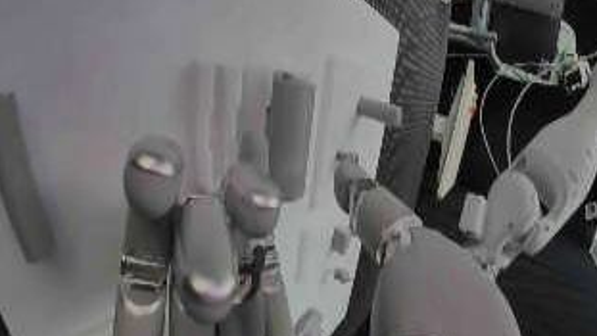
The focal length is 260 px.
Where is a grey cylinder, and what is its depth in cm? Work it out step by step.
Position in the image: (292, 106)
Edges: (267, 135), (309, 139)
Size in pixels = √((309 − 267)² + (139 − 135)²) = 42 px
Real size ≈ 2.4 cm
Depth = focal length × real size ÷ size in pixels = 260 × 2.4 ÷ 42 = 14.9 cm
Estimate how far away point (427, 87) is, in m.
0.47
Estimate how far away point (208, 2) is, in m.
0.11
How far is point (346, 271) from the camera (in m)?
0.30
